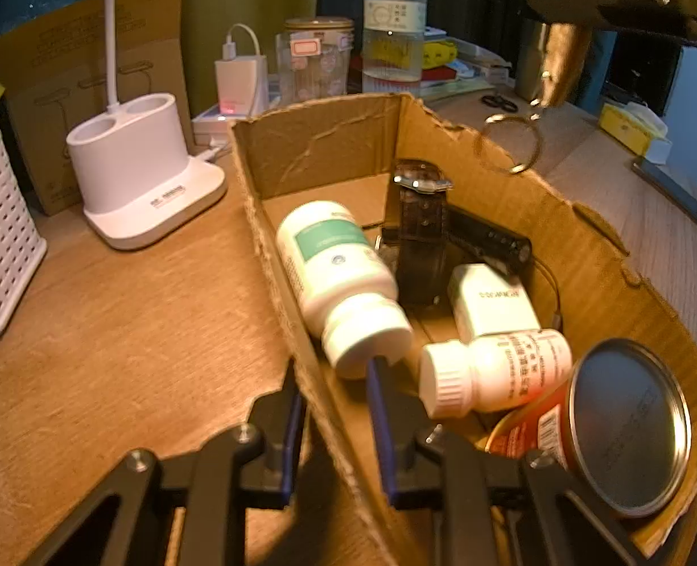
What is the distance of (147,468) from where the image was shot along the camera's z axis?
2.37 inches

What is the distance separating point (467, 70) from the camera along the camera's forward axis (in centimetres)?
50.1

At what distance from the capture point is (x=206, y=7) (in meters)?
0.28

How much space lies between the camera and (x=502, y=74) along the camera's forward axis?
0.53 meters

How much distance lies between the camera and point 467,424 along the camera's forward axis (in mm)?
133

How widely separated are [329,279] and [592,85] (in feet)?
4.01

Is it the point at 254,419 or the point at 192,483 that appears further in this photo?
the point at 254,419

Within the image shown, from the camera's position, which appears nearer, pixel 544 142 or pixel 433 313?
pixel 433 313

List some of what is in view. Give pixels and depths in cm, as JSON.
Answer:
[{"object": "watch", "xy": [422, 232], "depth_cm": 14.4}, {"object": "red can", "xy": [615, 420], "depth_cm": 6.9}, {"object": "cardboard box", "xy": [621, 278], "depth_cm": 11.1}]

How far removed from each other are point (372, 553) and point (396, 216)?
0.14 m

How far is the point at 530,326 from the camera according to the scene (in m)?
0.14

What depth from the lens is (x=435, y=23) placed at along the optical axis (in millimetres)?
860

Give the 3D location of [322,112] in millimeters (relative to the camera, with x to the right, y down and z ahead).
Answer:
(-16, -111, 209)

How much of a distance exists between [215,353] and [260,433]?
88 millimetres

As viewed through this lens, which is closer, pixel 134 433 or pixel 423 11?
pixel 134 433

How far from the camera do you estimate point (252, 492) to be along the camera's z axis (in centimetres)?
6.6

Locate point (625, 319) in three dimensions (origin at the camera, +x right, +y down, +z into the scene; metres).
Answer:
(0.115, 0.015, 0.111)

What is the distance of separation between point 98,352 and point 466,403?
17.6 centimetres
